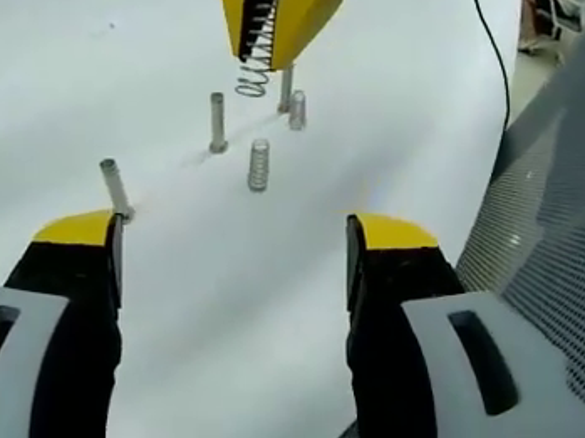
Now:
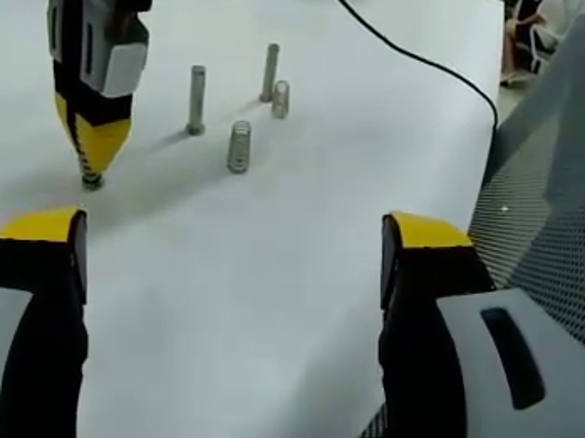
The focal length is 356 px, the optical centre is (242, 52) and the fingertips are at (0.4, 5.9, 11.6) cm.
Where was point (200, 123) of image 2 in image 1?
[222, 140]
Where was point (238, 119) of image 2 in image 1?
[257, 136]
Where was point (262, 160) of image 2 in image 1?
[280, 175]
